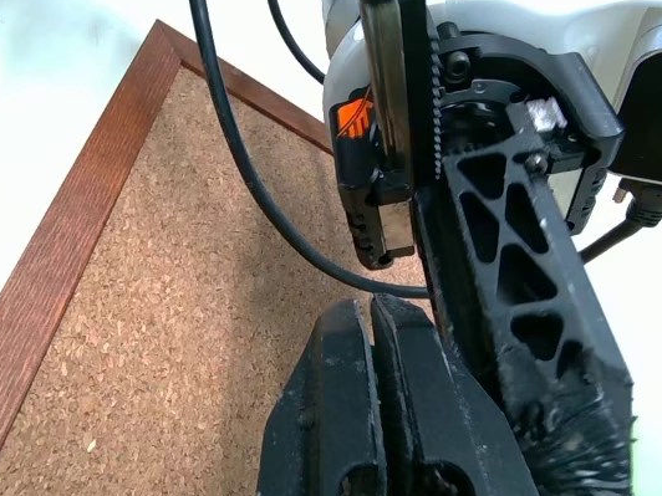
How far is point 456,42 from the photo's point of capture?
4.56 inches

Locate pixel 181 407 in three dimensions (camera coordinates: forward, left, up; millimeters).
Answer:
(137, 42, -45)

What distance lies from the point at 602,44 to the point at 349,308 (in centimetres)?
9.4

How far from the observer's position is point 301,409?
6.8 cm

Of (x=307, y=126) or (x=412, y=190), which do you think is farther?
(x=307, y=126)

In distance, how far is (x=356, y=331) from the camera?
7.9 cm

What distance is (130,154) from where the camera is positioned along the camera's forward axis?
171mm

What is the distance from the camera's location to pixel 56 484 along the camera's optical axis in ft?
0.363

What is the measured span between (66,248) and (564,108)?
135 mm

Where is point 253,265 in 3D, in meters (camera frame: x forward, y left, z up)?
(0.180, 0.028, -0.007)

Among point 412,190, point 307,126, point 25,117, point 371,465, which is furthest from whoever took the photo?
point 307,126

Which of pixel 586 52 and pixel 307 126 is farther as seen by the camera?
pixel 307 126

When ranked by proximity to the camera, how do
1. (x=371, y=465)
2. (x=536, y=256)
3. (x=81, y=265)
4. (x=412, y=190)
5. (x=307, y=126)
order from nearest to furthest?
(x=371, y=465)
(x=536, y=256)
(x=412, y=190)
(x=81, y=265)
(x=307, y=126)

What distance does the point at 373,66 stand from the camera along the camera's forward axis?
3.84 inches

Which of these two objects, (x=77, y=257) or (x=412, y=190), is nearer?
(x=412, y=190)

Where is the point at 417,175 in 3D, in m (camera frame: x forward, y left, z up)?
(0.109, -0.019, 0.016)

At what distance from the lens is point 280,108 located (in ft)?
0.781

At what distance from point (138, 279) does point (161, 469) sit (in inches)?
2.17

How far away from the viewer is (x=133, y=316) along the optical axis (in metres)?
0.141

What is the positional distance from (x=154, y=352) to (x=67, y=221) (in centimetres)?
4.7

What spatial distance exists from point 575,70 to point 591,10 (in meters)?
0.017

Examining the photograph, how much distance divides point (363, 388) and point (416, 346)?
0.47 inches

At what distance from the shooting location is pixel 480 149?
109mm
